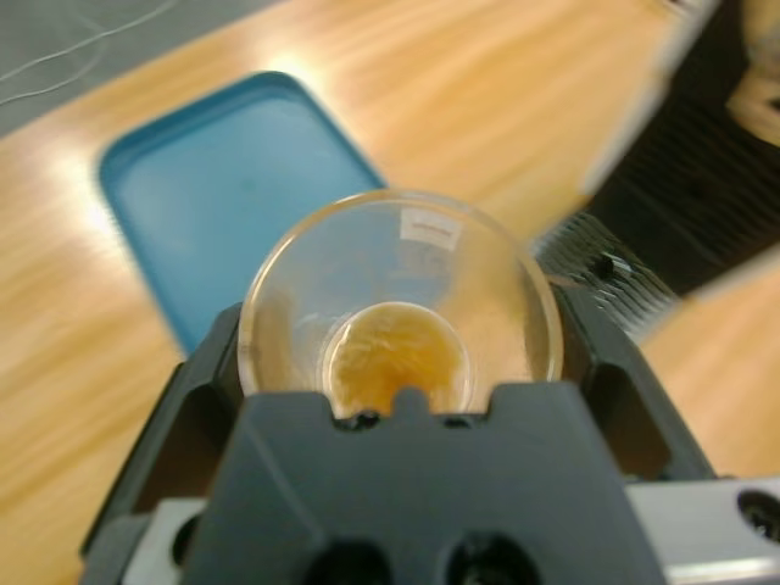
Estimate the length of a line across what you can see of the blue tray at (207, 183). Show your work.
Actual span ~ 17.3 cm
Opposite edges: (137, 260), (317, 105)
Apparent span = sqrt((317 - 137)**2 + (260 - 105)**2) = 238 px
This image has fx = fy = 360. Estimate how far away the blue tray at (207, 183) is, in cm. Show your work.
Depth = focal length * actual span / apparent span = 360 * 17.3 / 238 = 26.2 cm
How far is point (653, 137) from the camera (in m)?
0.173
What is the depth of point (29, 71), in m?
1.298
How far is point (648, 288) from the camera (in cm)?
21.7
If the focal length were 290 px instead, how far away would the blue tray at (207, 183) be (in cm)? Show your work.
Depth = focal length * actual span / apparent span = 290 * 17.3 / 238 = 21.1 cm
